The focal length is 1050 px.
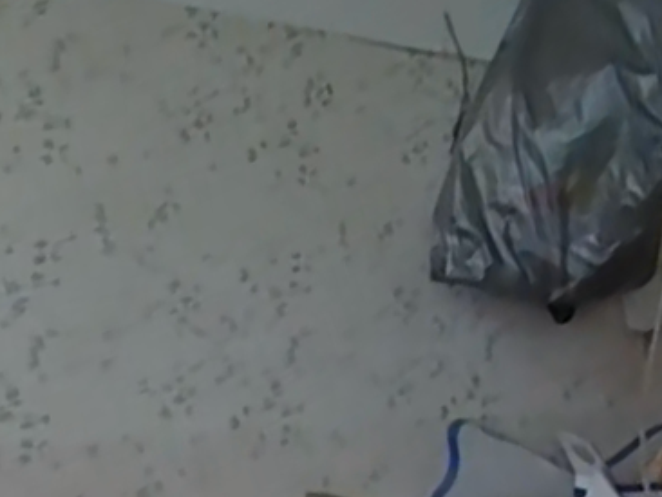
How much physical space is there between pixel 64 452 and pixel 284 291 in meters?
0.225

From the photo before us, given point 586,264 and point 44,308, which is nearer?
point 44,308

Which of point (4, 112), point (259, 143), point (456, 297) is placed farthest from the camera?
point (456, 297)

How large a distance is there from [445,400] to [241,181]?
301 millimetres

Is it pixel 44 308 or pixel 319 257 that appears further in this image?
pixel 319 257

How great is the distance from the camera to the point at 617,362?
1.127 meters

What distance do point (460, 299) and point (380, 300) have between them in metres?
0.097

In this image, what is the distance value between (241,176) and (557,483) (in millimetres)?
464

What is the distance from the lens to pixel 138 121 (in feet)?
2.761

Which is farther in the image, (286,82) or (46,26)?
(286,82)

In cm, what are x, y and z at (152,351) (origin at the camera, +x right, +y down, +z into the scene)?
(-14.4, 8.3, 85.4)

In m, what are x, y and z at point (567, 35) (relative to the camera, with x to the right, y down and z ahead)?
(0.211, -0.191, 0.921)

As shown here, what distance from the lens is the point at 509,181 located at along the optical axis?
926 millimetres

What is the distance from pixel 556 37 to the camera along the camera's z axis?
92.8 cm

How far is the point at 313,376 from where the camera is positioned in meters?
0.931

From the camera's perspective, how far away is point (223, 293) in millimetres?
885

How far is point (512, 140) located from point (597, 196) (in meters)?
0.090

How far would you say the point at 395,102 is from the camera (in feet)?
3.168

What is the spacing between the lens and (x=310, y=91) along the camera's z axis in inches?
36.23

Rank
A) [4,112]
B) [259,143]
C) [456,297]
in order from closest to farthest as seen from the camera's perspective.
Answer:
[4,112], [259,143], [456,297]

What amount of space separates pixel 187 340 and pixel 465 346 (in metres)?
0.291

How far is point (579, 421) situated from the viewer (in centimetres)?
112.3

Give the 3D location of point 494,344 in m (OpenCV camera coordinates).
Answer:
(0.162, 0.095, 1.033)
